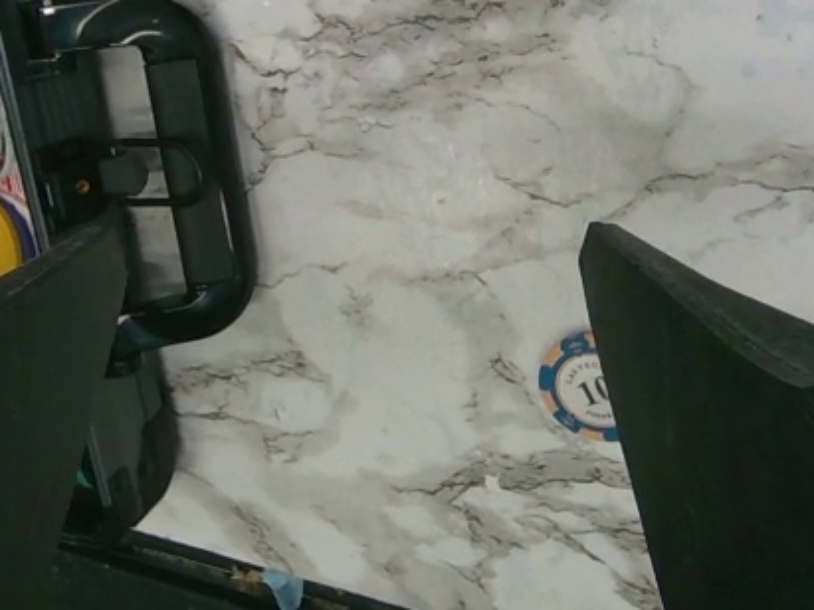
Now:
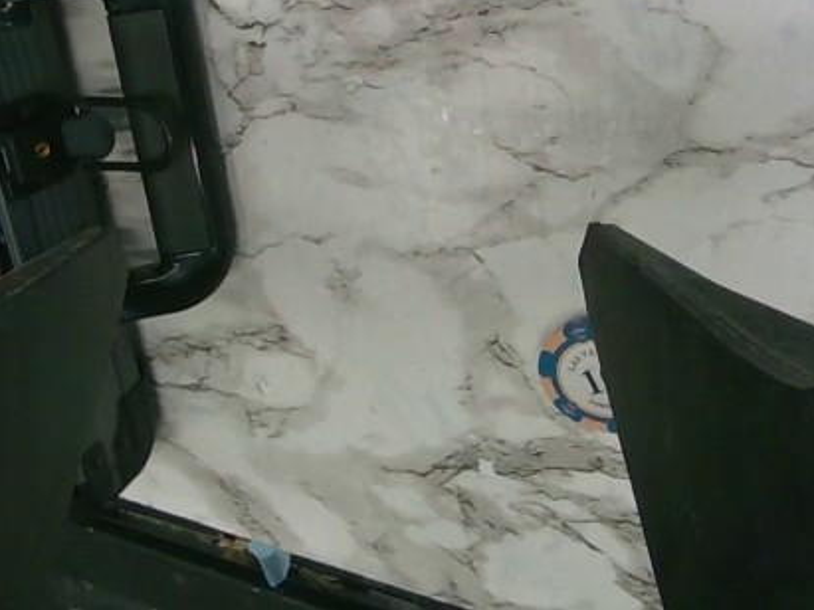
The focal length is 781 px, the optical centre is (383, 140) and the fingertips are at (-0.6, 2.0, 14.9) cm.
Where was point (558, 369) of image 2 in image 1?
[557, 382]
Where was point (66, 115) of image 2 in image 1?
[103, 156]
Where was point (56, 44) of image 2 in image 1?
[94, 92]
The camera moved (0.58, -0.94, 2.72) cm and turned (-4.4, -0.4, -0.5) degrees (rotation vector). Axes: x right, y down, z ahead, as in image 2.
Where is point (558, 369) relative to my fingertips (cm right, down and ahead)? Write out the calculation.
Same point in image 1: (557, 382)
Lens distortion: small
Corrected for the turn = (557, 382) rotated by (4.4, 0.4, 0.5) degrees = (557, 319)
Parallax in y = 319 − 369 = -50 px
Pixels from centre = 319 − 140 = 179 px
Depth = (focal length × move down − pixels from centre × move ahead) / parallax = (781 × (-0.94) − 179 × 2.72) / (-50) = (-734.14 − 486.88) / (-50) = -1221.02 / (-50) = 24.4 cm
Right of the camera = (x − centre x) × depth / focal length = (558 − 383) × 24.4 / 781 = 5.5 cm
Down from the camera = (y − centre y) × depth / focal length = (369 − 140) × 24.4 / 781 = 7.2 cm
From the fingertips = (right, down, depth) − fingertips = (5.5, 7.2, 24.4) − (-0.6, 2.0, 14.9) = (6.1, 5.2, 9.5) cm
If I closed now, would that point be between the fingertips? no
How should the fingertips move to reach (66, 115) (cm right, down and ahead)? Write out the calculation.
Same point in image 1: (103, 156)
Lens distortion: small
Corrected for the turn = (103, 156) rotated by (4.4, 0.4, 0.5) degrees = (109, 94)
Parallax in x = 109 − 66 = 43 px
Pixels from centre = 109 − 383 = -274 px
Depth = (focal length × move right − pixels from centre × move ahead) / parallax = (781 × 0.58 − (-274) × 2.72) / 43 = (452.98 − (-745.28)) / 43 = 1198.26 / 43 = 27.9 cm
Right of the camera = (x − centre x) × depth / focal length = (66 − 383) × 27.9 / 781 = -11.3 cm
Down from the camera = (y − centre y) × depth / focal length = (115 − 140) × 27.9 / 781 = -0.9 cm
From the fingertips = (right, down, depth) − fingertips = (-11.3, -0.9, 27.9) − (-0.6, 2.0, 14.9) = (-10.7, -2.9, 13.0) cm
If I closed now, would that point be between the fingertips? no
